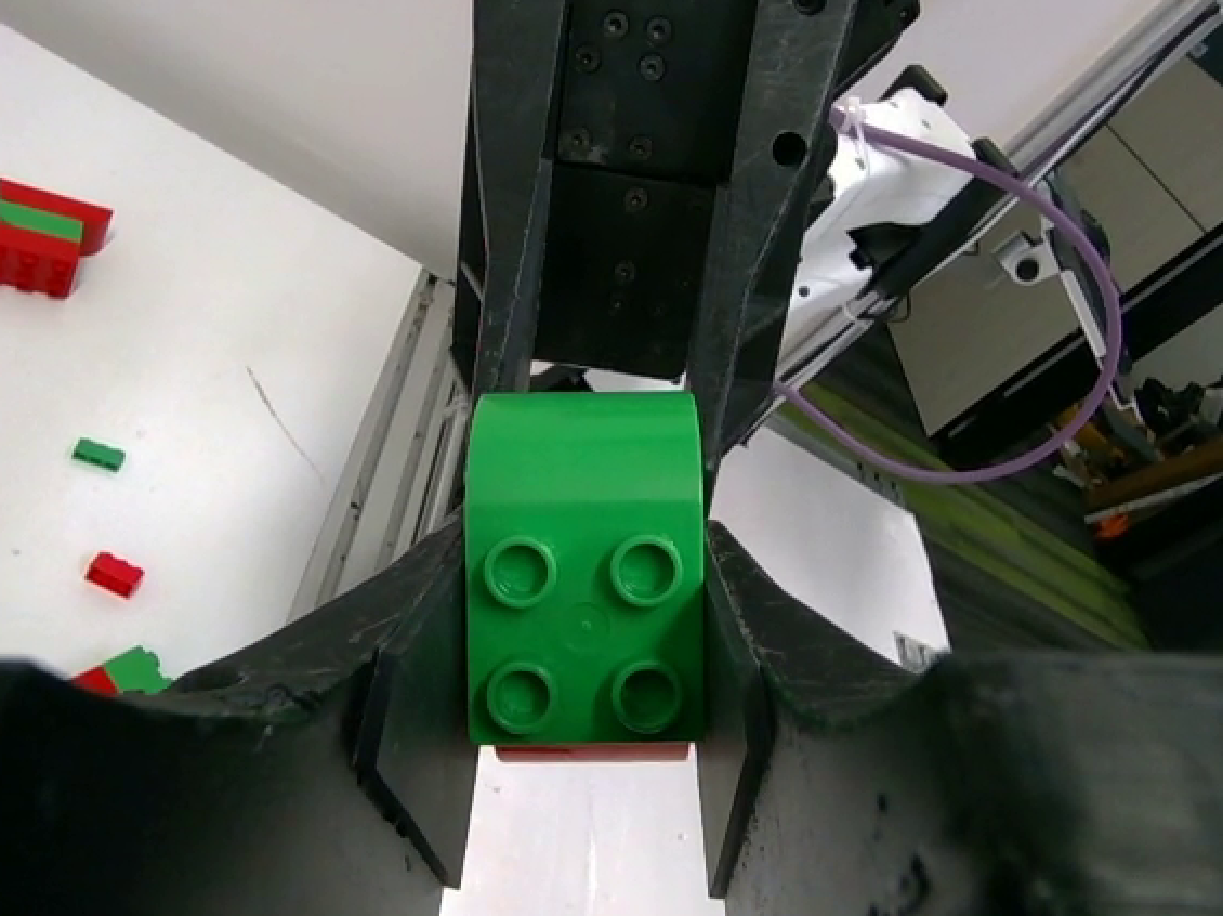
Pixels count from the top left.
If the image were rotated 180 degrees, which side of the green brick at [11, 213] would the green lego at [585, 481] be on, left or right? -> left
Which side of the green brick at [11, 213] needs a block so the green lego at [585, 481] can't slide sideways into it, right or left, from the camera's view? -> right
Suppose a cable pulls the green lego at [585, 481] and the green brick at [11, 213] toward the lens at the same speed. Does the green brick at [11, 213] arrive first? -> no
